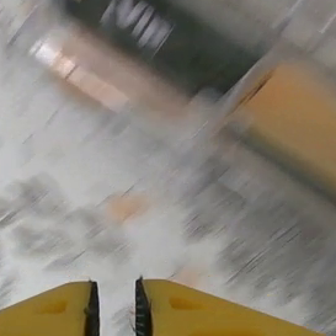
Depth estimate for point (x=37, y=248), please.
23.3cm
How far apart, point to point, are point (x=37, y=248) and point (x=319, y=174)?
13.6cm
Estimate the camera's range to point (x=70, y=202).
24.1cm
